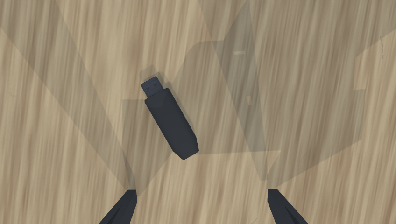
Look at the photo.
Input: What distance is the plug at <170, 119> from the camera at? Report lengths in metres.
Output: 0.108 metres
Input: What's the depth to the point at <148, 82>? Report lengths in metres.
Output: 0.109 metres
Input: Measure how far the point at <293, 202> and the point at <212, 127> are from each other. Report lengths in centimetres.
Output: 5.5 centimetres
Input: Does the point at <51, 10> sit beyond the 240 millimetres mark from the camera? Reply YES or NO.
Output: NO
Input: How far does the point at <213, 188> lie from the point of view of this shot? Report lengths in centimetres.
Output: 11.9 centimetres
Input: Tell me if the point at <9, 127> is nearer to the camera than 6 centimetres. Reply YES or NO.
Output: NO
